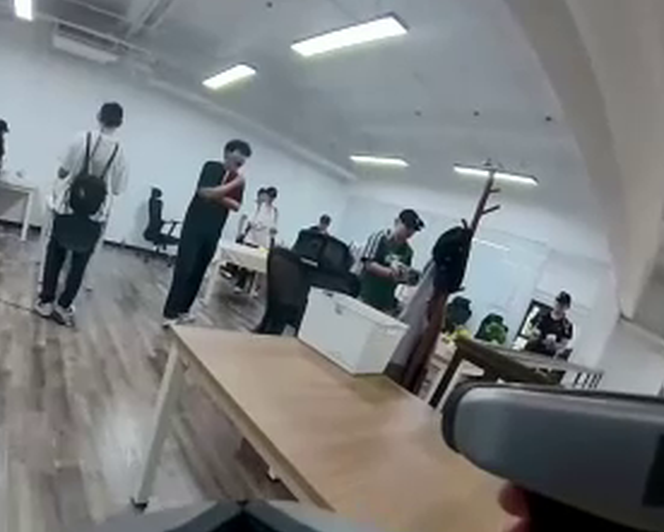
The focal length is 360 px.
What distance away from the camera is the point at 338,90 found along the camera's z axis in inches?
216.04

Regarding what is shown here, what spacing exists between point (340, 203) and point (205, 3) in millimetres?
4091

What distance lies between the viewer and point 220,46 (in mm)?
4727

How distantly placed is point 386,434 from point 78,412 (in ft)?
4.803

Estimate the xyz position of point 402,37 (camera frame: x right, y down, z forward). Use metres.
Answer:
(0.844, -2.446, 3.759)

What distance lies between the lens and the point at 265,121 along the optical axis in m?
5.857

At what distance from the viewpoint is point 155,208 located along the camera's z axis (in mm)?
5222

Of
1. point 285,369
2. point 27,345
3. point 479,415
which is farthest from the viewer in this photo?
point 27,345

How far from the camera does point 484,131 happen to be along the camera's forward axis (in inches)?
211.36

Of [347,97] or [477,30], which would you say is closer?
[477,30]

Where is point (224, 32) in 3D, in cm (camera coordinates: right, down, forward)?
(-123.7, -313.1, 432.6)

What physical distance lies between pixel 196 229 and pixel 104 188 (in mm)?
855

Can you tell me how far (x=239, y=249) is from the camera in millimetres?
4239

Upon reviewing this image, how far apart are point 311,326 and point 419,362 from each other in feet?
2.055

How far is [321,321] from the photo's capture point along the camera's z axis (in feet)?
4.438

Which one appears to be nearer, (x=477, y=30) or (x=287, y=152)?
(x=477, y=30)

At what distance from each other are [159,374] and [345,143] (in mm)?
5732

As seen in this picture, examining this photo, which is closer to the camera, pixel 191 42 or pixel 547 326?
pixel 547 326

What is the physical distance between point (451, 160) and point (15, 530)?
6590 mm

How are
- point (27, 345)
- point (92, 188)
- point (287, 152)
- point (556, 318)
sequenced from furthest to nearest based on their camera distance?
1. point (287, 152)
2. point (556, 318)
3. point (92, 188)
4. point (27, 345)

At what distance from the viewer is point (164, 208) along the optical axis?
17.794ft

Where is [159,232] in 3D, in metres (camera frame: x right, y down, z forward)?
(-2.689, -0.605, 5.331)

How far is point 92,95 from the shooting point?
13.763 feet
